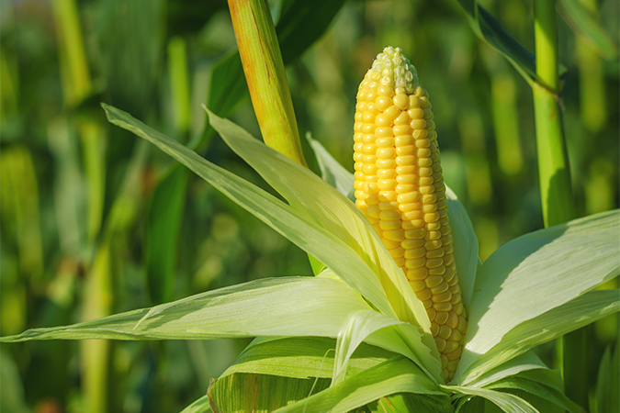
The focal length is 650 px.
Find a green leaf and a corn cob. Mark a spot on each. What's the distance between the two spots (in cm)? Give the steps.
Green leaf: at (267, 211), depth ≈ 32.6 cm
Corn cob: at (409, 193), depth ≈ 35.5 cm
Difference across the image ≈ 7.6 cm
Depth difference = 35.5 - 32.6 = 2.9 cm
Distance = sqrt(difference across the image^2 + depth difference^2) = sqrt(7.6^2 + 2.9^2) = 8.1 cm
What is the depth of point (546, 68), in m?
0.419
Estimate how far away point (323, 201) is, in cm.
33.4
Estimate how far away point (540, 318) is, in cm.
35.6
